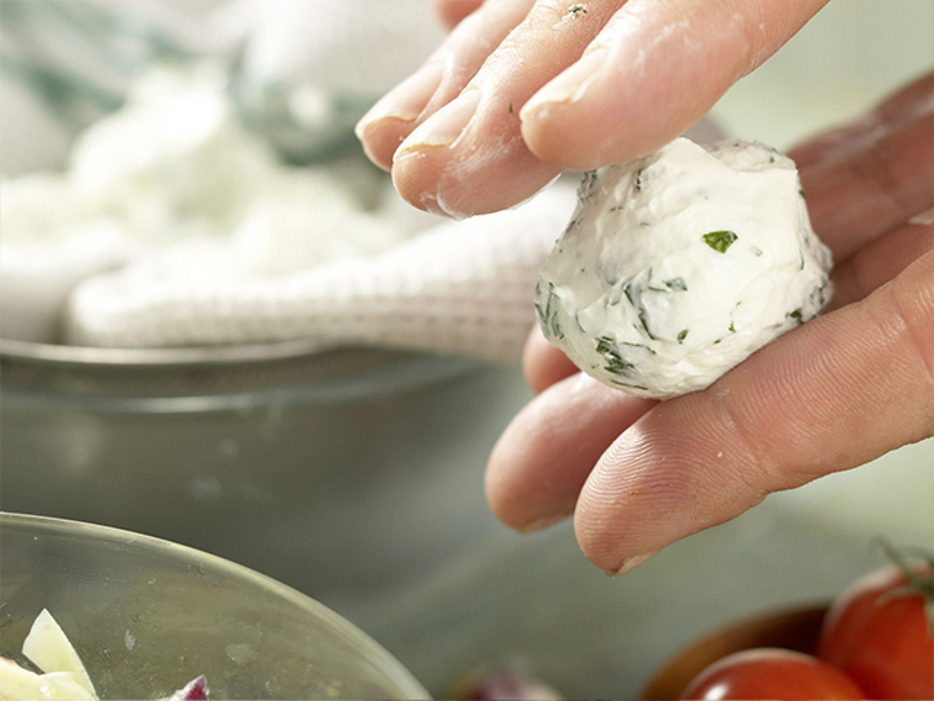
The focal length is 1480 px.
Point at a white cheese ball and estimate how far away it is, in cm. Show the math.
Position in the image: (682, 267)
Edges: (547, 338), (804, 203)
Apparent size = √((804 − 547)² + (338 − 203)²) = 290 px
Real size ≈ 3.7 cm
Depth = focal length × real size ÷ apparent size = 1480 × 3.7 ÷ 290 = 18.9 cm
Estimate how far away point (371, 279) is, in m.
0.26
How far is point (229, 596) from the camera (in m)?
0.17
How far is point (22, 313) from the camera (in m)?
0.27
